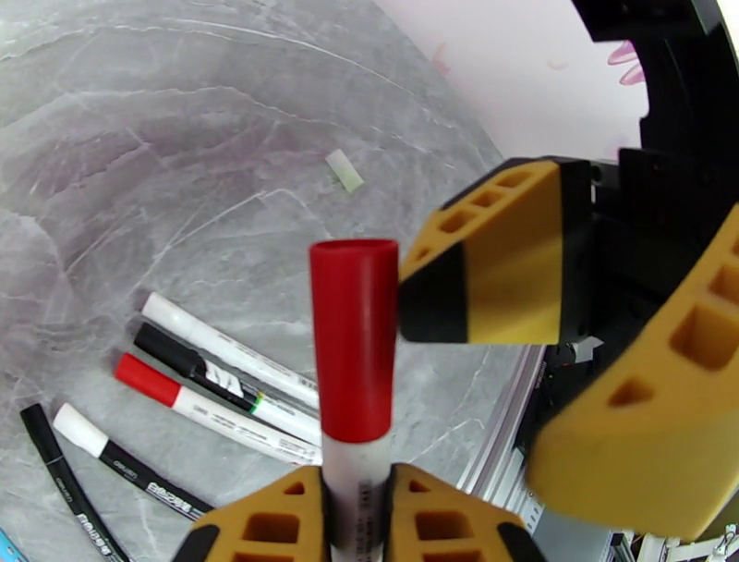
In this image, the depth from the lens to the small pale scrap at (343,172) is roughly 31.8 cm.
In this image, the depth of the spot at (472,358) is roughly 36.2 cm.
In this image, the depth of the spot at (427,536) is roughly 7.0 cm.
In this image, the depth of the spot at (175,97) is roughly 24.2 cm.
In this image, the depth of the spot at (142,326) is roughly 18.8 cm.
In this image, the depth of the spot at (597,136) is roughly 48.4 cm.
